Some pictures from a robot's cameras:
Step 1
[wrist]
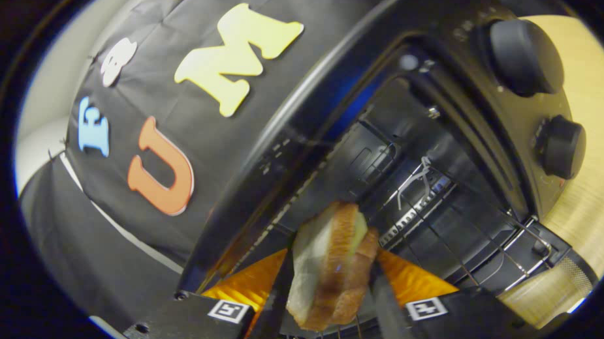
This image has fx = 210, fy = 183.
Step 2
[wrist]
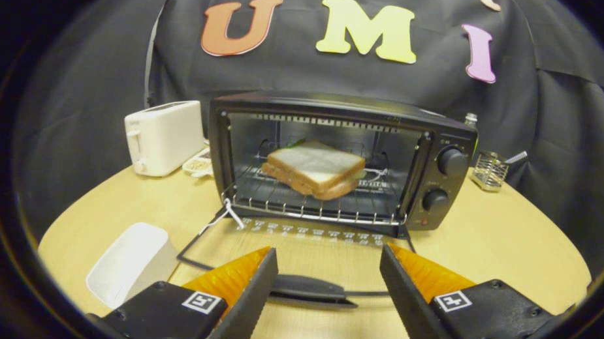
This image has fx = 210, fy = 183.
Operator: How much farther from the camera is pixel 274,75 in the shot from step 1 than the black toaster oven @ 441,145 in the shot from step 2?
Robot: 0.277 meters
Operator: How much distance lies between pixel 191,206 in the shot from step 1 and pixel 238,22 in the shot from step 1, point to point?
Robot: 0.642 meters
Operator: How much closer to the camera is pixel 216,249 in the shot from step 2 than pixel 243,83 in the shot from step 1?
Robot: 0.243 meters
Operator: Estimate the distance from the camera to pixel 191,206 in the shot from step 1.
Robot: 0.582 meters
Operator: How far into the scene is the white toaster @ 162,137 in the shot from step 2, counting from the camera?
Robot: 0.378 meters
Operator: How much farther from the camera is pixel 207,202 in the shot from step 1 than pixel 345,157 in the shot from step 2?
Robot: 0.305 meters
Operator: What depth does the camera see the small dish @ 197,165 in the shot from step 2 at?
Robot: 0.445 meters
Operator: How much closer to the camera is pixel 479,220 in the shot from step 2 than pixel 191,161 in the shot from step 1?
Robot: 0.284 meters
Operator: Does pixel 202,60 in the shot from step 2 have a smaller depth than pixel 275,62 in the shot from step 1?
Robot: no
